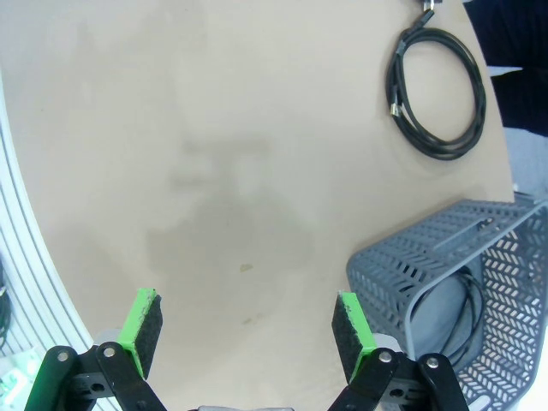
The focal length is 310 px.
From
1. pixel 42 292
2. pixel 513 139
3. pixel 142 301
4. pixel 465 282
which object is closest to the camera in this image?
pixel 142 301

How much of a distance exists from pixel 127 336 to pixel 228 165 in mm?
211

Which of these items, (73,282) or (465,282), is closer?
(73,282)

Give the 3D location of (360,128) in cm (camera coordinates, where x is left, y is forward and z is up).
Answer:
(-8.9, 30.7, 8.7)

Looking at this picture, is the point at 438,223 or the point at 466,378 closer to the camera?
the point at 438,223

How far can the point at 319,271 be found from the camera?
1.048ft

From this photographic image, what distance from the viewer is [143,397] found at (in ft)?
0.221

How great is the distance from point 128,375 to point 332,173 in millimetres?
268

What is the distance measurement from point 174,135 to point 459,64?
1.184ft

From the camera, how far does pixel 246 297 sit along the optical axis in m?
0.307

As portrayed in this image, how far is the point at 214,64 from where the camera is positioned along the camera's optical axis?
268 mm

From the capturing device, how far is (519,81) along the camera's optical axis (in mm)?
512

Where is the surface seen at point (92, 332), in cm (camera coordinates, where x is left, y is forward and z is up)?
(19.5, 27.7, -12.9)

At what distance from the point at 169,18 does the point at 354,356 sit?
313 millimetres

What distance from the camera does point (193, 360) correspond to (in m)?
0.305

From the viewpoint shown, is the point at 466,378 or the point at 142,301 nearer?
the point at 142,301

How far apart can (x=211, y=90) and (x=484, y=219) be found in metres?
0.299

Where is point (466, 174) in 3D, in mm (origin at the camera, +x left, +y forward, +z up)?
(-247, 347, 50)

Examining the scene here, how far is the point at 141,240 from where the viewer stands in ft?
0.910

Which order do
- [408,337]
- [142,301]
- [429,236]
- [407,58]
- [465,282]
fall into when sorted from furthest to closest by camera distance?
1. [465,282]
2. [407,58]
3. [429,236]
4. [408,337]
5. [142,301]

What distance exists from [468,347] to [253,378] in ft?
1.117

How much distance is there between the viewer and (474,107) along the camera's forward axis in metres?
0.338

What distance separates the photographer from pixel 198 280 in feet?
0.964
